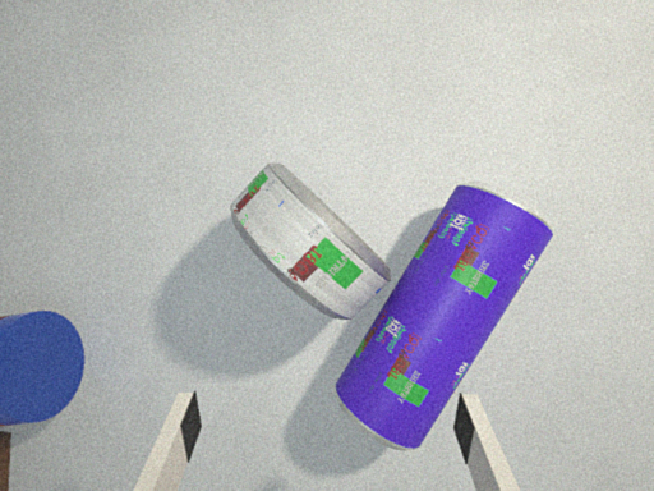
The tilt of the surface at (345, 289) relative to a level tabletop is 46°.
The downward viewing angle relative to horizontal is 81°.
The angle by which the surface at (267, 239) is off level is 10°.
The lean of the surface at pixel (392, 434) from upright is 75°.
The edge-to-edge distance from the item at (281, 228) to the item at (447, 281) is 0.006 m.
